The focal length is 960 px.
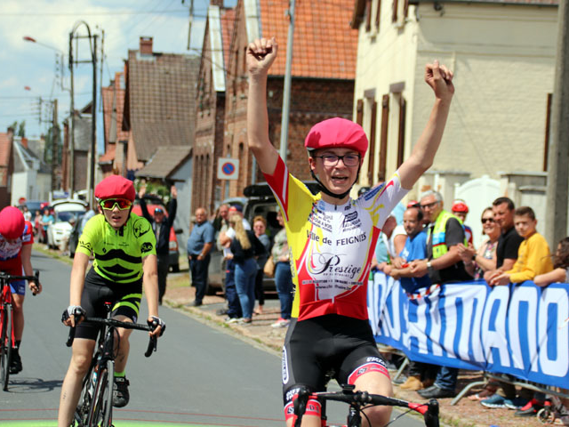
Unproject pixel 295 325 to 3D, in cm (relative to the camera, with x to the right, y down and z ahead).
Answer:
(5, 50, 435)

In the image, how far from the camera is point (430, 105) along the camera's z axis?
2278 cm

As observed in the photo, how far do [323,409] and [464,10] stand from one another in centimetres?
1984

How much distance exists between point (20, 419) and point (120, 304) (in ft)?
6.37

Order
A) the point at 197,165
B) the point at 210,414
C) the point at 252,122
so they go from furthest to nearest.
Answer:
the point at 197,165
the point at 210,414
the point at 252,122

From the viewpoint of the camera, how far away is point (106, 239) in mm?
6470

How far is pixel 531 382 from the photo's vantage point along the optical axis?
29.0ft

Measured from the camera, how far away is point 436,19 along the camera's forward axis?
22576 mm

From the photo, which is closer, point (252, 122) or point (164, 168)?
point (252, 122)

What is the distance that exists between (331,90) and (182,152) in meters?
17.3

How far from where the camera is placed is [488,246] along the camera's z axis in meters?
10.6

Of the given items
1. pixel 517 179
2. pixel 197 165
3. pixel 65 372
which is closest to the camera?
pixel 65 372

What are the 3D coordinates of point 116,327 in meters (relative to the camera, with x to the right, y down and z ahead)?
(-1.07, 0.73, 6.10)

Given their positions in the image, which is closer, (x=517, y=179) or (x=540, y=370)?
(x=540, y=370)

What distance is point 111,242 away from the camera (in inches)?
256

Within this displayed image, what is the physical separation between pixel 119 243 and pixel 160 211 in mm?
11049

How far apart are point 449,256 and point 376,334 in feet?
6.32

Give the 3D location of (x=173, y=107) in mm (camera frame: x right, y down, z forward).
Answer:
(-6781, -6509, 58923)

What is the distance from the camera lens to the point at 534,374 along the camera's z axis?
850cm

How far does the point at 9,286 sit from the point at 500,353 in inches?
189

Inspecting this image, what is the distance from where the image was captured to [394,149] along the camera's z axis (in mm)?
25052

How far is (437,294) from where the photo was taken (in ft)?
33.1

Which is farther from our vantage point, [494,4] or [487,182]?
[494,4]
